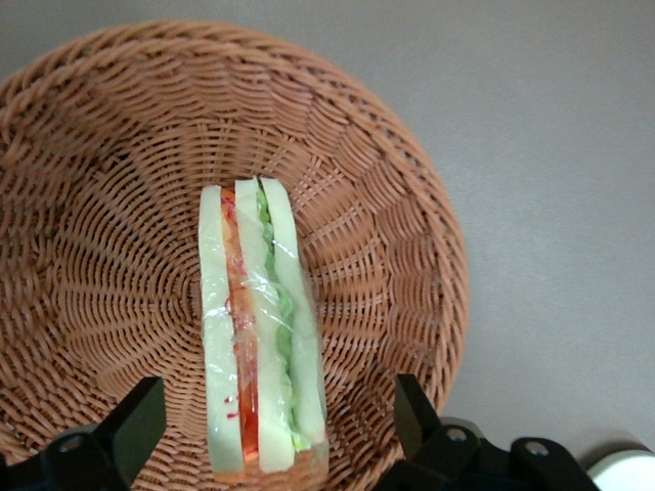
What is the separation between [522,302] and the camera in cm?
27.0

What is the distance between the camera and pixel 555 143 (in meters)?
0.25

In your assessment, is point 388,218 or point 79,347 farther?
point 79,347

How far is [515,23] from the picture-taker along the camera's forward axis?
23.5 cm

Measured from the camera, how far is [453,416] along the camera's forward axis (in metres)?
0.29

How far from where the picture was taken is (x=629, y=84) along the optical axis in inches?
9.51

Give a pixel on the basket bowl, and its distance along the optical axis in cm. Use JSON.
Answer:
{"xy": [93, 235], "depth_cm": 25.3}

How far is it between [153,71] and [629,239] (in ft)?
1.01

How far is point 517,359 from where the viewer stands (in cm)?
27.9

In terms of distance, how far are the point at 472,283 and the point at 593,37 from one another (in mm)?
165

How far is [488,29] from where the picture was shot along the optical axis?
23.6 centimetres

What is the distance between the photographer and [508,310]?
271 millimetres

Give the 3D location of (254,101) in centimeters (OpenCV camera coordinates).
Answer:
(-4.2, -8.3, 22.1)

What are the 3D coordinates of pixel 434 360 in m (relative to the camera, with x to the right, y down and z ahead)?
(0.058, 0.061, 0.221)

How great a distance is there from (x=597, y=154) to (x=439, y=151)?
100 mm

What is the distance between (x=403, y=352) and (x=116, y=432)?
171 millimetres

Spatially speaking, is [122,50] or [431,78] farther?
[431,78]
